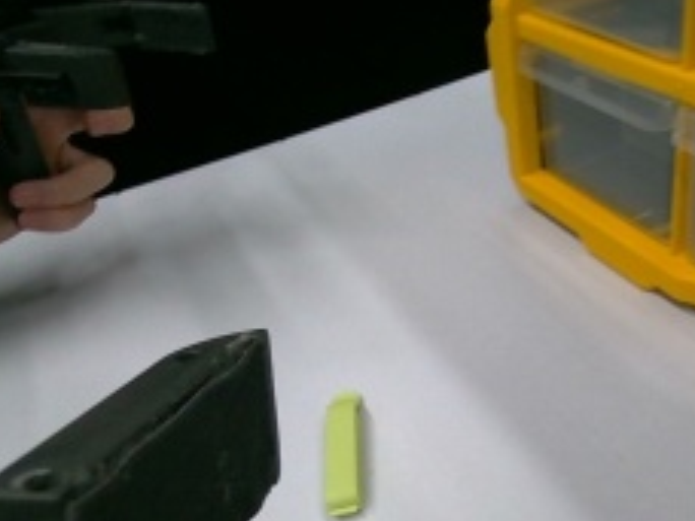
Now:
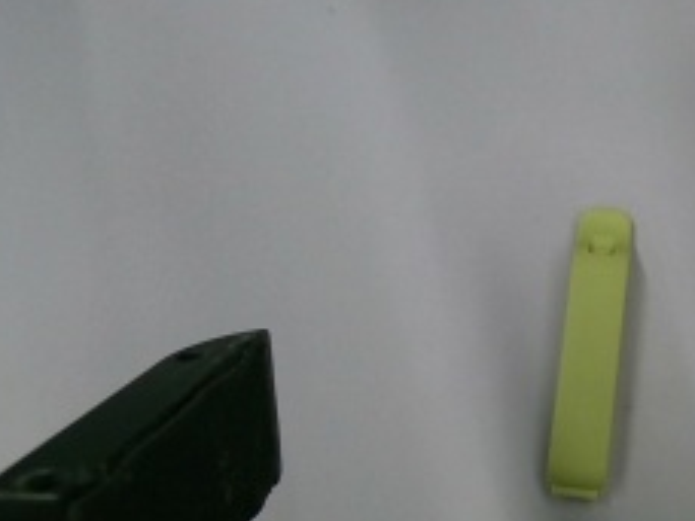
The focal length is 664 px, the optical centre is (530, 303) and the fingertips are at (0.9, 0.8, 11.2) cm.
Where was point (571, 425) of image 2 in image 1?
[335, 477]
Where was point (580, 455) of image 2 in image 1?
[343, 490]
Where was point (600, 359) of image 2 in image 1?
[345, 443]
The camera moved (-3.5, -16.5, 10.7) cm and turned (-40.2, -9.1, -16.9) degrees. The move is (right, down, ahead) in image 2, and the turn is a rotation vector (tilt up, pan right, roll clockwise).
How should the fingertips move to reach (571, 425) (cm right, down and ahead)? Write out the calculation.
Match in image 1: (335, 477)
Lens distortion: small
Without the rotation = (335, 477) rotated by (40.2, 9.1, 16.9) degrees = (465, -61)
Parallax in y = -61 - 425 = -486 px
Pixels from centre = -61 - 303 = -364 px
Depth = (focal length * move down - pixels from centre * move ahead) / parallax = (664 * (-16.5) - (-364) * 10.7) / (-486) = (-10956 - (-3894.8)) / (-486) = -7061.2 / (-486) = 14.5 cm
Right of the camera = (x - centre x) * depth / focal length = (571 - 530) * 14.5 / 664 = 0.9 cm
Down from the camera = (y - centre y) * depth / focal length = (425 - 303) * 14.5 / 664 = 2.7 cm
From the fingertips = (right, down, depth) - fingertips = (0.9, 2.7, 14.5) - (0.9, 0.8, 11.2) = (0.0, 1.9, 3.3) cm
Would closing now pinch that exact spot? no
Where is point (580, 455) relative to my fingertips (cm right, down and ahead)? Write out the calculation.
Match in image 1: (343, 490)
Lens distortion: small
Without the rotation = (343, 490) rotated by (40.2, 9.1, 16.9) degrees = (471, -44)
Parallax in y = -44 - 455 = -499 px
Pixels from centre = -44 - 303 = -347 px
Depth = (focal length * move down - pixels from centre * move ahead) / parallax = (664 * (-16.5) - (-347) * 10.7) / (-499) = (-10956 - (-3712.9)) / (-499) = -7243.1 / (-499) = 14.5 cm
Right of the camera = (x - centre x) * depth / focal length = (580 - 530) * 14.5 / 664 = 1.1 cm
Down from the camera = (y - centre y) * depth / focal length = (455 - 303) * 14.5 / 664 = 3.3 cm
From the fingertips = (right, down, depth) - fingertips = (1.1, 3.3, 14.5) - (0.9, 0.8, 11.2) = (0.2, 2.5, 3.3) cm
Would closing now pinch that exact spot? no
